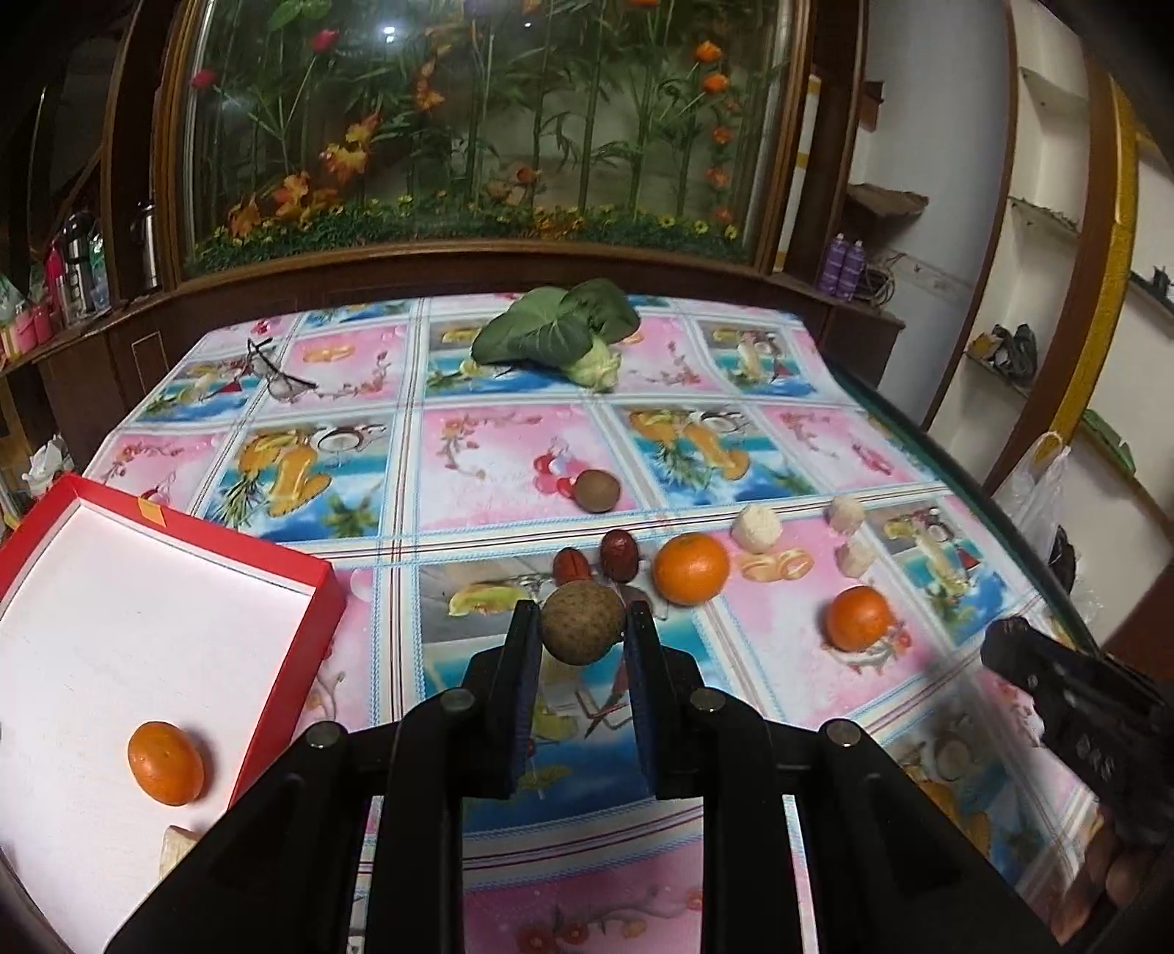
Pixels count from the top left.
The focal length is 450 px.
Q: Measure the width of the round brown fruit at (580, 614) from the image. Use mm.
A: Around 23 mm.
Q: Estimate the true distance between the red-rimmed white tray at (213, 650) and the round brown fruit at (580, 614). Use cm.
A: Around 16.0 cm.
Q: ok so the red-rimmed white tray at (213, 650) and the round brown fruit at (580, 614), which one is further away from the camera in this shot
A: The red-rimmed white tray.
